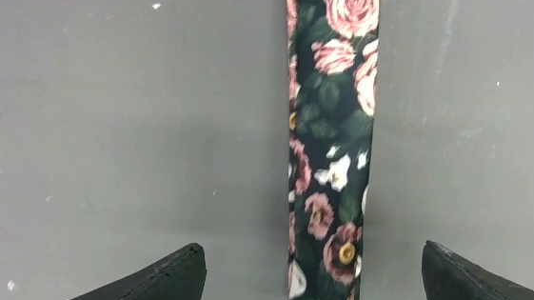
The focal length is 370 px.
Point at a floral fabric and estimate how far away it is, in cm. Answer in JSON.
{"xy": [333, 9], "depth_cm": 13.4}
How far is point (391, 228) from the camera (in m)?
0.168
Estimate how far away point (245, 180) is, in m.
0.171
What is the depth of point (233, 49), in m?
0.156
